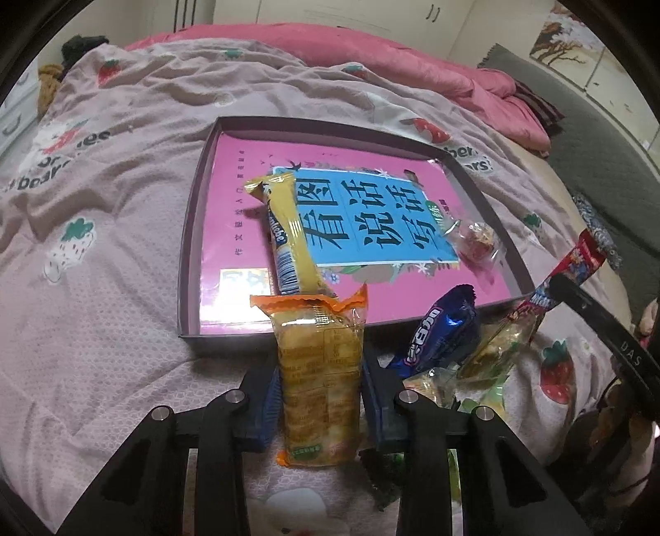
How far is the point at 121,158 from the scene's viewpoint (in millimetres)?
166

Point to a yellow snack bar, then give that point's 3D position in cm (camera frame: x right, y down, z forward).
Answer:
(291,243), at (-2.0, -2.3, 14.7)

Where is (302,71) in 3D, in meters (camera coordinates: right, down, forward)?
(-0.043, -0.411, 0.368)

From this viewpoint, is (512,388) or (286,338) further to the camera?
(512,388)

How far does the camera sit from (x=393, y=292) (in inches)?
7.21

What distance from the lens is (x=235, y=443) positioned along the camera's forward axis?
60mm

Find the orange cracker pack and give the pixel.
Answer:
(320,371)

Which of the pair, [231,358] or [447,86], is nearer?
[231,358]

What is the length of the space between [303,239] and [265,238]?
0.042 metres

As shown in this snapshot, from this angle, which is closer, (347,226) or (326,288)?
(326,288)

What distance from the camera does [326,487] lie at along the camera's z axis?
0.359 ft

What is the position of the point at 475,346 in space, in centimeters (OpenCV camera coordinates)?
(9.8, 4.1, 14.1)

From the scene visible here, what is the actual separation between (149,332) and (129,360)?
0.070 ft

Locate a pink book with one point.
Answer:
(243,206)

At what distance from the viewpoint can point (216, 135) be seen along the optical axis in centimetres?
20.3

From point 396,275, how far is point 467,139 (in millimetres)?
431

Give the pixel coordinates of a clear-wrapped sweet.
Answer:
(479,241)

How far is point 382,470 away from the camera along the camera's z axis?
0.104 metres

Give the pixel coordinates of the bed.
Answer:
(103, 231)

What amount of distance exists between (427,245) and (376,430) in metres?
0.188

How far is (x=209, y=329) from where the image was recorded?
5.36 inches

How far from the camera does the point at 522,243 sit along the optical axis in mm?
288
